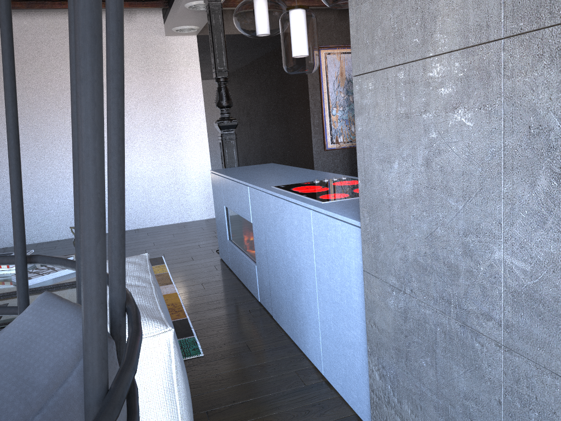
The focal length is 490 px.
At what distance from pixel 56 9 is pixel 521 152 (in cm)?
607

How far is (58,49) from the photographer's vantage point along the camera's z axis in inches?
229

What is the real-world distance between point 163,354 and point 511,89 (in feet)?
3.70

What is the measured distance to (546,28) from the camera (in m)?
0.89

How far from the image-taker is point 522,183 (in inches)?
38.9

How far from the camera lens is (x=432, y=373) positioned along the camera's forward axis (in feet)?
4.59

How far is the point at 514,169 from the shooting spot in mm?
1004

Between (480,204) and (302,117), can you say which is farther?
(302,117)

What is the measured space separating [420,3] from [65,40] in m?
5.68

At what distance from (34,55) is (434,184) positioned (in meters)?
5.86

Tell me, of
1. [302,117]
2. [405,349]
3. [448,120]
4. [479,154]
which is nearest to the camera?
[479,154]

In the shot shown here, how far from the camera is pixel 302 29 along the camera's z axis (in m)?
2.48

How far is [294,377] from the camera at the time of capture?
7.70 ft

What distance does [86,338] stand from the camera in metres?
0.24

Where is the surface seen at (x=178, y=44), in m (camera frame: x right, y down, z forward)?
(-1.31, -2.18, 6.25)

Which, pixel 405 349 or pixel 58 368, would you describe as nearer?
pixel 58 368

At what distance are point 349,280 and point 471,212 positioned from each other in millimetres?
804

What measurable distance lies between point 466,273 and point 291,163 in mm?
6874

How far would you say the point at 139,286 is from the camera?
184 cm

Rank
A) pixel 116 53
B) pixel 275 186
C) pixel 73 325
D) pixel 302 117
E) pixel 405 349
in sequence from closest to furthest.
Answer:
pixel 73 325 < pixel 116 53 < pixel 405 349 < pixel 275 186 < pixel 302 117

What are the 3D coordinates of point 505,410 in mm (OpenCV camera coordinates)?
(523, 457, 1127)

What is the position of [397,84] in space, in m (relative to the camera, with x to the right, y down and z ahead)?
(0.33, -0.36, 1.37)

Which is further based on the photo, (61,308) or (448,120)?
(448,120)
